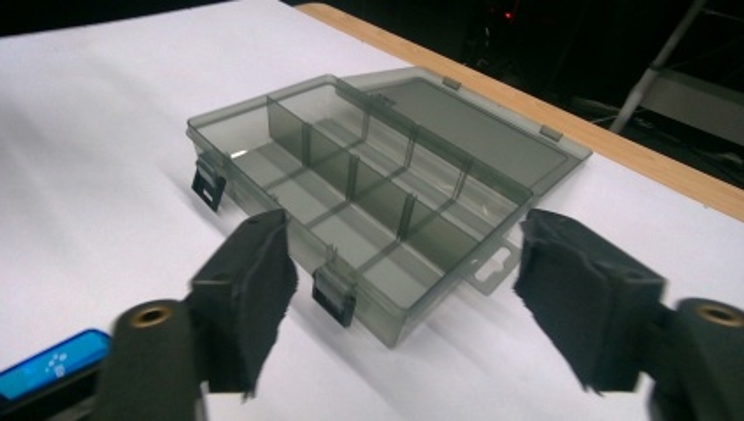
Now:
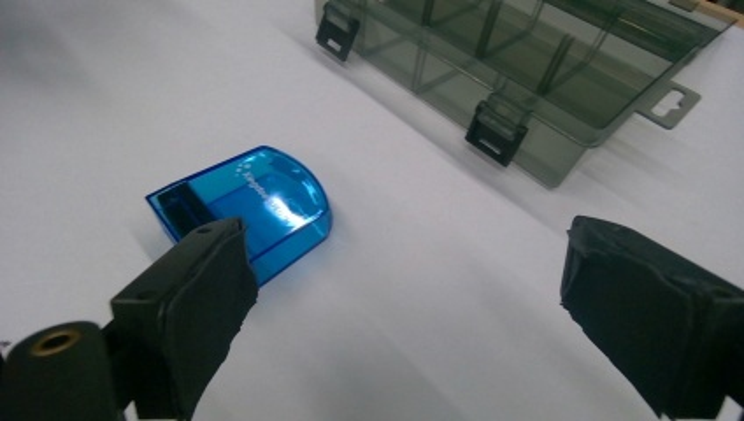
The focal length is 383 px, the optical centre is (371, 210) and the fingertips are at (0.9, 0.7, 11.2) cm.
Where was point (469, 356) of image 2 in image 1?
out of view
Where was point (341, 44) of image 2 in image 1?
[212, 196]
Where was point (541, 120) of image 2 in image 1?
[363, 294]
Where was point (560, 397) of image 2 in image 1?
out of view
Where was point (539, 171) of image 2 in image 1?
[377, 332]
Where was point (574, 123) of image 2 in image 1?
[387, 302]
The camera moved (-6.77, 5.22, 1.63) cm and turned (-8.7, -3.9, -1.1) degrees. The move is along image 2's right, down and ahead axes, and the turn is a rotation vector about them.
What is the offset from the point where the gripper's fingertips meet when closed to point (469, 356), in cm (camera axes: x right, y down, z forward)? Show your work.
Same point in image 1: out of view, so can't triangulate
Estimated depth ≈ 14.1 cm
Right of the camera = (x − centre x) × depth / focal length = (469 − 371) × 14.1 / 383 = 3.6 cm
Down from the camera = (y − centre y) × depth / focal length = (356 − 210) × 14.1 / 383 = 5.4 cm
From the fingertips = (right, down, depth) − fingertips = (3.6, 5.4, 14.1) − (0.9, 0.7, 11.2) = (2.7, 4.7, 2.9) cm
Between the fingers? no
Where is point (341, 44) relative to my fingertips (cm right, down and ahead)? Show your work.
Same point in image 1: (212, 196)
Lens distortion: small
Without the rotation = (212, 196) rotated by (8.7, 3.9, 1.1) degrees = (240, 135)
Parallax in x = 240 − 341 = -101 px
Pixels from centre = 240 − 371 = -131 px
Depth = (focal length × move right − pixels from centre × move ahead) / parallax = (383 × (-6.77) − (-131) × 1.63) / (-101) = (-2592.91 − (-213.53)) / (-101) = -2379.38 / (-101) = 23.6 cm
Right of the camera = (x − centre x) × depth / focal length = (341 − 371) × 23.6 / 383 = -1.8 cm
Down from the camera = (y − centre y) × depth / focal length = (44 − 210) × 23.6 / 383 = -10.2 cm
From the fingertips = (right, down, depth) − fingertips = (-1.8, -10.2, 23.6) − (0.9, 0.7, 11.2) = (-2.7, -10.9, 12.4) cm
Between the fingers? no
